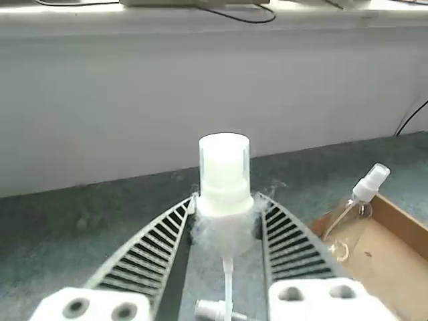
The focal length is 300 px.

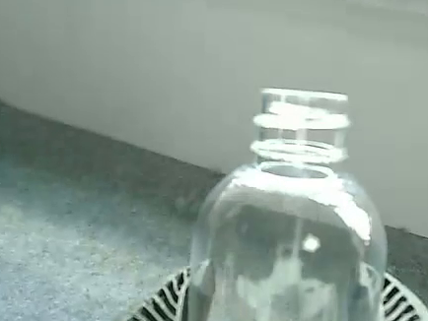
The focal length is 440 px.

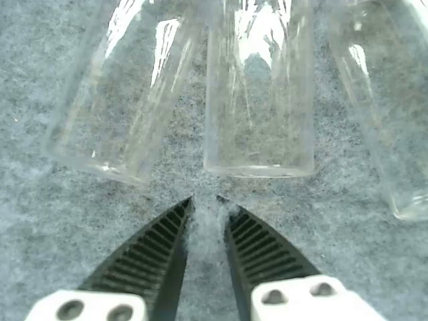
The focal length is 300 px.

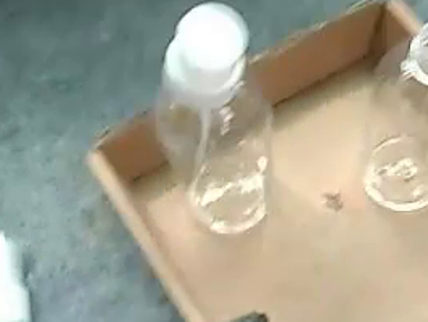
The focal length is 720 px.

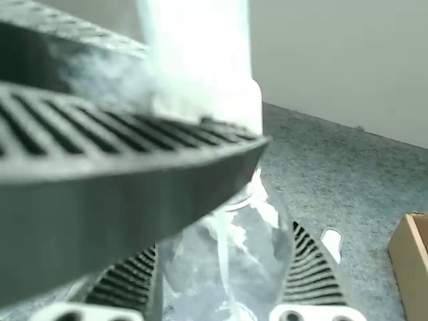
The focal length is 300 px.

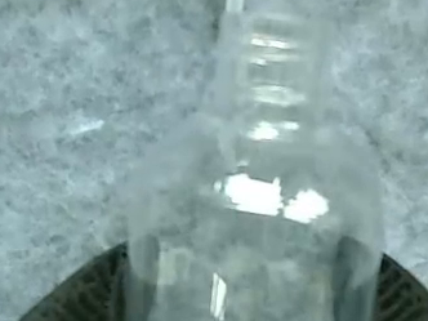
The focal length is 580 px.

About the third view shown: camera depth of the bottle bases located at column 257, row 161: 0.134m
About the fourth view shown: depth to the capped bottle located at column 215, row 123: 0.244m
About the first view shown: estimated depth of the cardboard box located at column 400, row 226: 0.440m
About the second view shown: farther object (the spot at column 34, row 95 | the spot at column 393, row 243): the spot at column 34, row 95
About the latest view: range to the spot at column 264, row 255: 0.108m
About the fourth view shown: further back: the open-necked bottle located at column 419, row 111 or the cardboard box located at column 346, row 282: the cardboard box
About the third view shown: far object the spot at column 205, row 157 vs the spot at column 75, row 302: the spot at column 205, row 157
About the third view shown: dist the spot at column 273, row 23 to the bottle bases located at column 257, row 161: 0.064m
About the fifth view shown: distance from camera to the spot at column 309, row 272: 0.084m
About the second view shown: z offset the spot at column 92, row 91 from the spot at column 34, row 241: 0.151m
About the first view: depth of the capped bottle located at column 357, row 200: 0.362m
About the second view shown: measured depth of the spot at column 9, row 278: 0.426m
